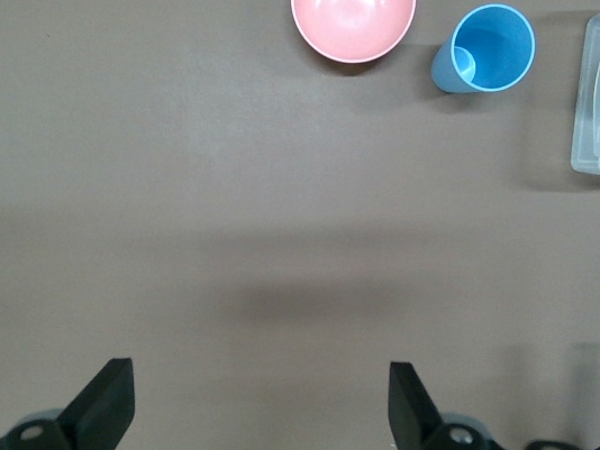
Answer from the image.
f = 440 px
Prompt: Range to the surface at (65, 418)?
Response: Approx. 115 mm.

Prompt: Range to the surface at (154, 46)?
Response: Approx. 513 mm.

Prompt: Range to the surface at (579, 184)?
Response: Approx. 551 mm.

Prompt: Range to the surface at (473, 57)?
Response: Approx. 515 mm.

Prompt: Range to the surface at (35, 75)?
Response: Approx. 515 mm.

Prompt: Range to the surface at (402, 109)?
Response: Approx. 531 mm.

